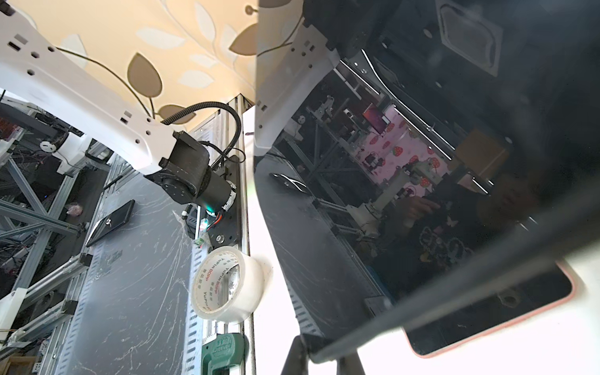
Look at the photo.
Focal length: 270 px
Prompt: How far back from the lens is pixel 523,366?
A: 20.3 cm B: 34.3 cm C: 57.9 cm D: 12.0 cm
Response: A

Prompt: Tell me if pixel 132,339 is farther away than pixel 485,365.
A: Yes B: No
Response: A

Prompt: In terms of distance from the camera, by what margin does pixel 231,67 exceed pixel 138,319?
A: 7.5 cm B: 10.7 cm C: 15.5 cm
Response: C

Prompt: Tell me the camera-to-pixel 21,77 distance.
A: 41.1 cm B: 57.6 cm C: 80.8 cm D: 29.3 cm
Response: D

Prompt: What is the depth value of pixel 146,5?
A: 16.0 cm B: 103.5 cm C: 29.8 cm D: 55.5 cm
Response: D

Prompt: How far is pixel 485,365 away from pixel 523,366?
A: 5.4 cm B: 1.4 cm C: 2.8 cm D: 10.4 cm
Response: C

